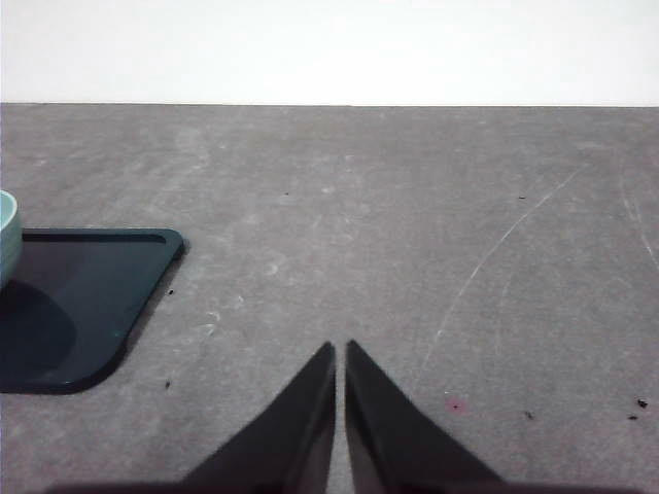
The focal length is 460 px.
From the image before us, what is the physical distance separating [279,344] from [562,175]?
350mm

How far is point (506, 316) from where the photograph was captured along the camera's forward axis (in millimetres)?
302

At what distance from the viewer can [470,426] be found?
0.770 ft

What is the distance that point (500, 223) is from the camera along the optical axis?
396 millimetres

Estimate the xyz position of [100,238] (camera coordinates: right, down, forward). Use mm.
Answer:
(-192, -6, 377)

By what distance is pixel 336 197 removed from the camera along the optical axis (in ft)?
1.436

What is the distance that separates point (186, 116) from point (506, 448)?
56.4 cm

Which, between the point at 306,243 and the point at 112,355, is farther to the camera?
the point at 306,243

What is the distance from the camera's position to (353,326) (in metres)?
0.295

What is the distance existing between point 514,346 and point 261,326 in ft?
0.512

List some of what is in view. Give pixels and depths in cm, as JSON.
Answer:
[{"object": "tray", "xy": [72, 309], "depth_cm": 30.8}]

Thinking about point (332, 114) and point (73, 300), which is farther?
point (332, 114)

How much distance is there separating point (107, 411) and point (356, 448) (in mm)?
194

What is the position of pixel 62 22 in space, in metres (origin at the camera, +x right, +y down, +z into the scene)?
(-0.368, -0.299, 0.620)

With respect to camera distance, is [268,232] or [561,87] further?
[561,87]

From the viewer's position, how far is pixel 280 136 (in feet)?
1.865

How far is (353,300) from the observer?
0.316 metres

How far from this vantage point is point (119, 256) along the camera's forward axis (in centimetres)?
35.8
